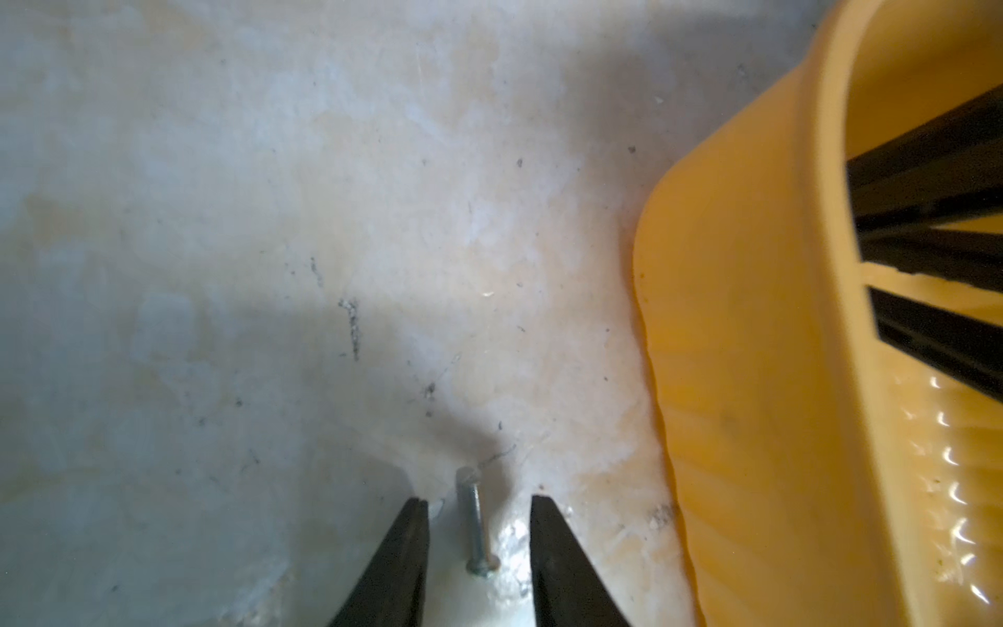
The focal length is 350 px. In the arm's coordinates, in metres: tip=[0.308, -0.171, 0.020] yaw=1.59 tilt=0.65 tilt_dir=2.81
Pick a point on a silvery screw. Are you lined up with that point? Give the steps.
Silvery screw: at (476, 524)
Going straight down, the gripper lands at: (484, 501)
Gap right in the image ≈ -0.003 m
Gap up in the image ≈ -0.005 m
Image right, in the arm's axes = (cos(yaw), sin(yaw)) = (cos(1.59), sin(1.59)) = (-0.019, 1.000)
Image up, in the arm's axes = (-sin(yaw), cos(yaw)) = (-1.000, -0.019)
Move = gap right * image right + gap up * image up = -0.003 * (-0.019, 1.000) + (-0.005) * (-1.000, -0.019) = (0.005, -0.003) m
New position = tip + move = (0.308, -0.171) + (0.005, -0.003) = (0.313, -0.174) m
Distance to move = sqrt(0.005^2 + (-0.003)^2) = 0.006 m
Lined up (within 0.02 m)? 0.006 < 0.02, so yes
